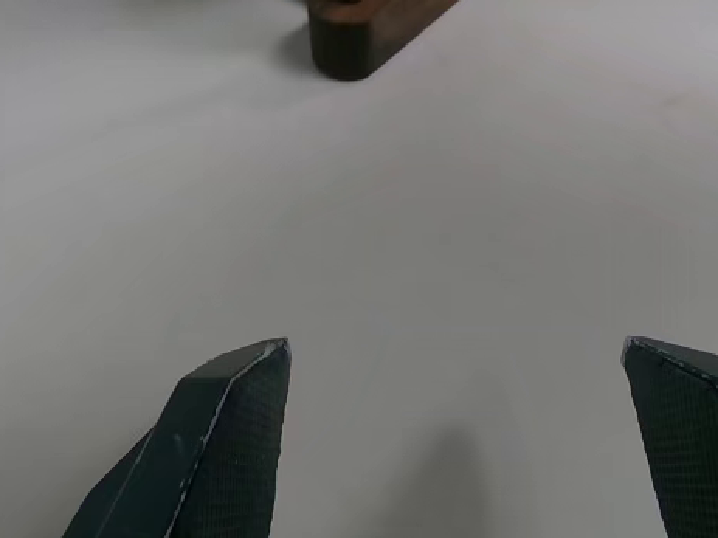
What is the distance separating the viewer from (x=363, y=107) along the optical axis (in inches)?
7.21

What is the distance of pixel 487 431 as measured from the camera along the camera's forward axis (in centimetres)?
11.8

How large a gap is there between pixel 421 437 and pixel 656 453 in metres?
0.04

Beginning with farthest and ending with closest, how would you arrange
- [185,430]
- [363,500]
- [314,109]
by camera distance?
1. [314,109]
2. [363,500]
3. [185,430]

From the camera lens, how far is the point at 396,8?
185 millimetres

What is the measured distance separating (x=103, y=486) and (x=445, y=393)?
0.240ft

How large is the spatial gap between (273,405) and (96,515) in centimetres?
3.7

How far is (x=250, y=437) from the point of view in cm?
8.1

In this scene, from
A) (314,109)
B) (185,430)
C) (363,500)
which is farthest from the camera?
(314,109)

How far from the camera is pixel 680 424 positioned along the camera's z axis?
0.08 metres

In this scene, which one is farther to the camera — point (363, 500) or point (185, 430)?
point (363, 500)

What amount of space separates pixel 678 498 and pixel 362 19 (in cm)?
14.6

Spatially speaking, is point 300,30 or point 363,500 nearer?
point 363,500

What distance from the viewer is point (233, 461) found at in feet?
0.24

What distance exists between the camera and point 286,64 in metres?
0.20

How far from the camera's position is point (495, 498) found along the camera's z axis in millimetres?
110

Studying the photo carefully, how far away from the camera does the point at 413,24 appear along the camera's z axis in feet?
0.65

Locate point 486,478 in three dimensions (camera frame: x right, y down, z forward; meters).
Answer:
(0.024, 0.040, 0.112)

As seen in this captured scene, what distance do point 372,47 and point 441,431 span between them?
0.12 metres

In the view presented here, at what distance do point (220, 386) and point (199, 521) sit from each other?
0.058 feet

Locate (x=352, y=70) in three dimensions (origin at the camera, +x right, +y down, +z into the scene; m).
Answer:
(-0.002, -0.059, 0.186)

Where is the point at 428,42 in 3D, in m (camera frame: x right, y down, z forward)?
(0.023, -0.074, 0.202)
